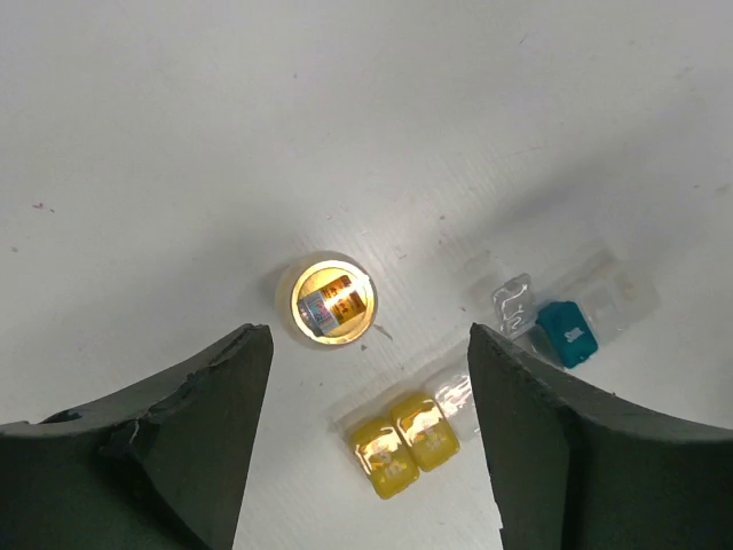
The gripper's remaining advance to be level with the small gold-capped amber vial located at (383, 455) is 0.8 cm.
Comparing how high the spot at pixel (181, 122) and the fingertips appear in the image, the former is higher.
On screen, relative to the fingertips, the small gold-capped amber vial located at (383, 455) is lower.
